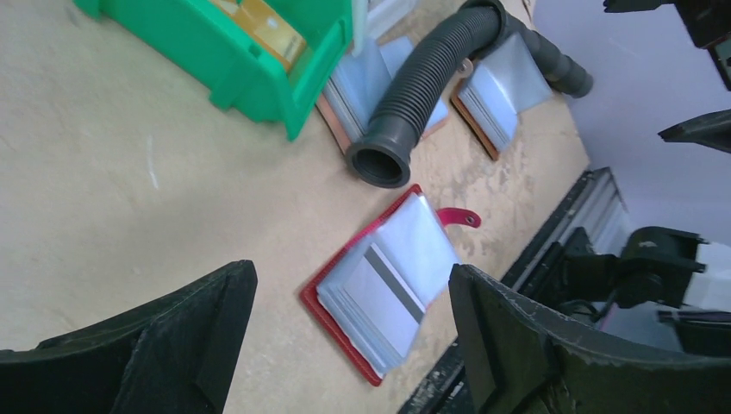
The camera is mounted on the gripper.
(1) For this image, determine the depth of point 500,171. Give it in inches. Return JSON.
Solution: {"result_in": 19.1}
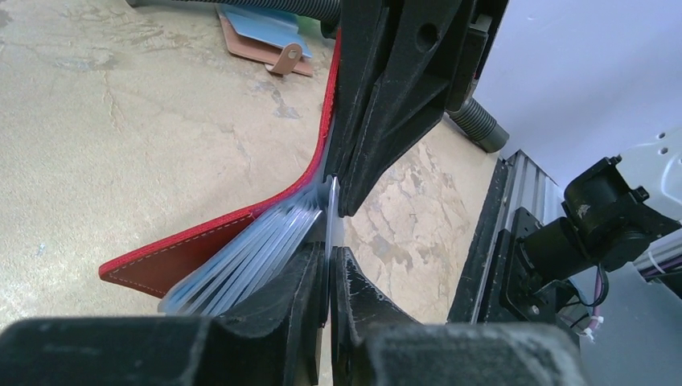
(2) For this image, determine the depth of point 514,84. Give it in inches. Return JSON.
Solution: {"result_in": 24.0}
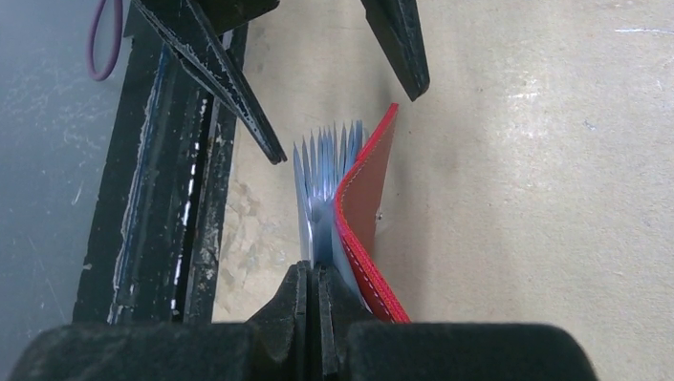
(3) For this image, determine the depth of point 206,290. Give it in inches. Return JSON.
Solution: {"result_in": 11.9}
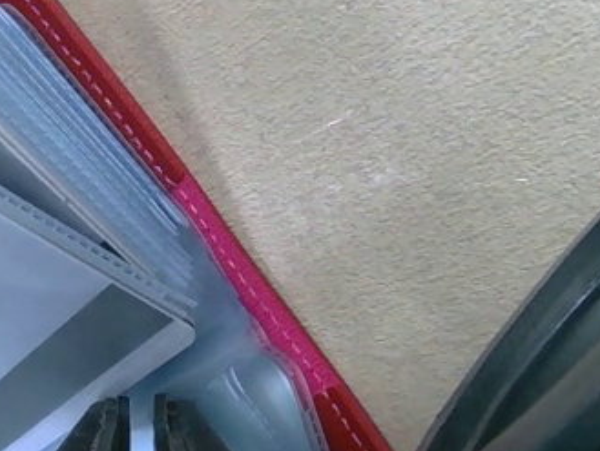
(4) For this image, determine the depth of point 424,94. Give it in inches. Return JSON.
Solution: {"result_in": 4.7}
